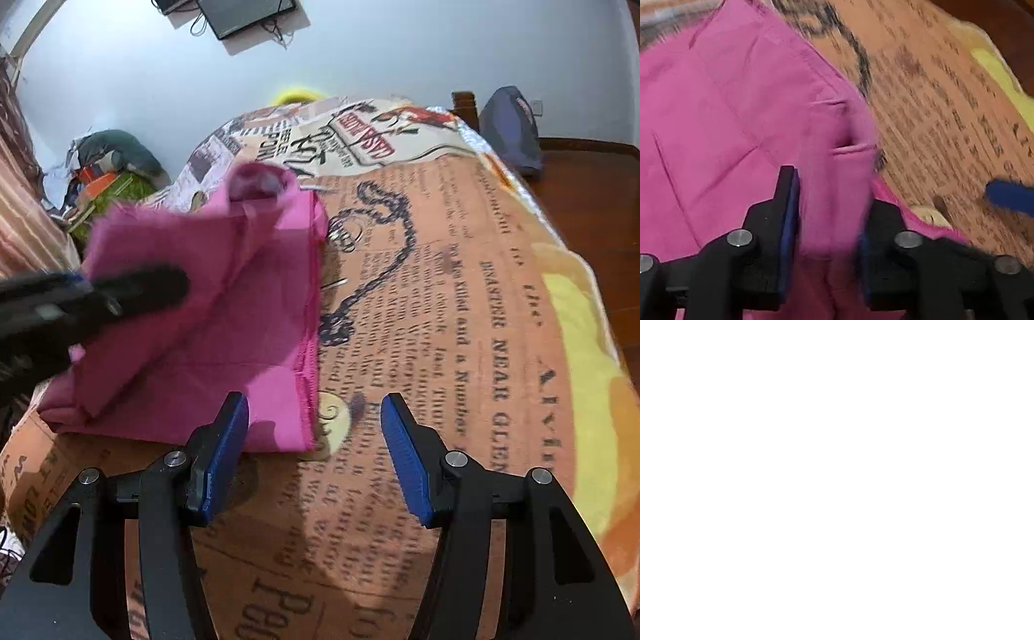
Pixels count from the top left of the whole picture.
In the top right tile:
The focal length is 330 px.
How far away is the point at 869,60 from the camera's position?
0.279 meters

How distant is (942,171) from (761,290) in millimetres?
180

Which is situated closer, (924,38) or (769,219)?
(769,219)

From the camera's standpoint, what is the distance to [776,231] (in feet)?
0.269

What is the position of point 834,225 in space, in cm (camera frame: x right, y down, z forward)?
(-0.1, 1.8, 8.7)

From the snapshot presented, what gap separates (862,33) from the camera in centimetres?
29.3

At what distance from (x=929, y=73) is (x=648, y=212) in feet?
0.782

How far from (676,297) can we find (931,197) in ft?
0.576

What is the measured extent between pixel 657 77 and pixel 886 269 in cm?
21.9

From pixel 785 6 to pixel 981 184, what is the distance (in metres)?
0.250

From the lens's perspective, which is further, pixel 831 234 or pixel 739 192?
pixel 739 192

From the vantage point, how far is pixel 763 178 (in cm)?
16.8

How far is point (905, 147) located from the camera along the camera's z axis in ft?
0.764

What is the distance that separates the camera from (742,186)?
0.165m

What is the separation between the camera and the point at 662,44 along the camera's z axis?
0.238m

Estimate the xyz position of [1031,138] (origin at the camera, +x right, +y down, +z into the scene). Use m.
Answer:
(0.170, -0.012, 0.250)

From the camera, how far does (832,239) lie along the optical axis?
3.38 inches

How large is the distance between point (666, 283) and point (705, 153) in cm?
11.7

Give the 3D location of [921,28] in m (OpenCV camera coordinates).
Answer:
(0.087, -0.130, 0.302)

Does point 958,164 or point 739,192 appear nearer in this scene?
point 739,192

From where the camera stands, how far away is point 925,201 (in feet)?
0.686

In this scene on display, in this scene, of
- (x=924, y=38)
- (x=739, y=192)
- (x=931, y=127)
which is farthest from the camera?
(x=924, y=38)

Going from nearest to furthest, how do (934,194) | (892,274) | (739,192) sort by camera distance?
(892,274) → (739,192) → (934,194)
